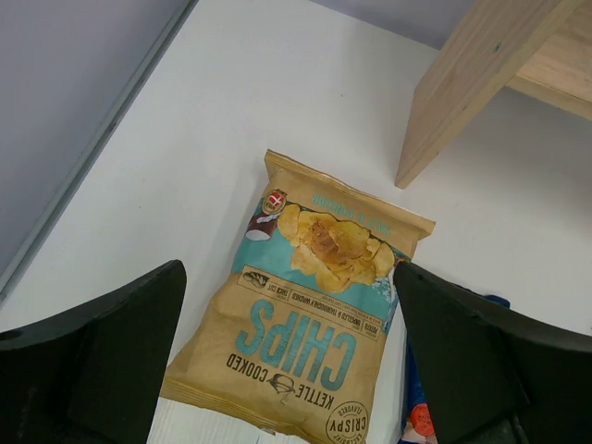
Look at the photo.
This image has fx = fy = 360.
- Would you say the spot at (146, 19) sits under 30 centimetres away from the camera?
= no
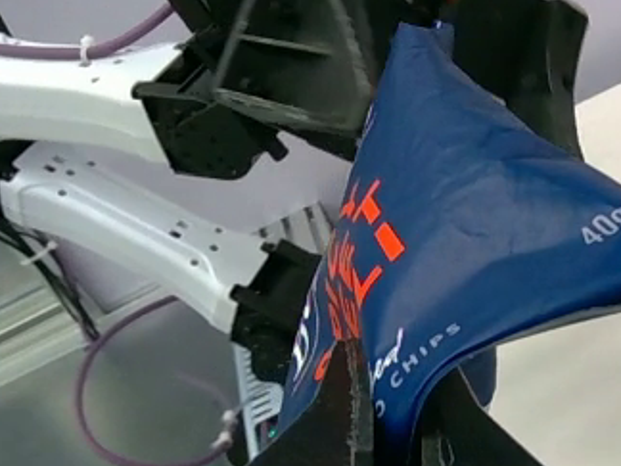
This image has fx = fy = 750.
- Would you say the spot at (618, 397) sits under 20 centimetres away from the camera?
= no
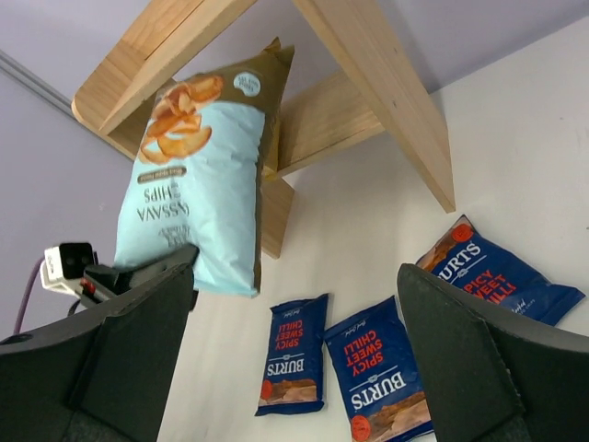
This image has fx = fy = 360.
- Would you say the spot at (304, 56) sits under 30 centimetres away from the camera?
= no
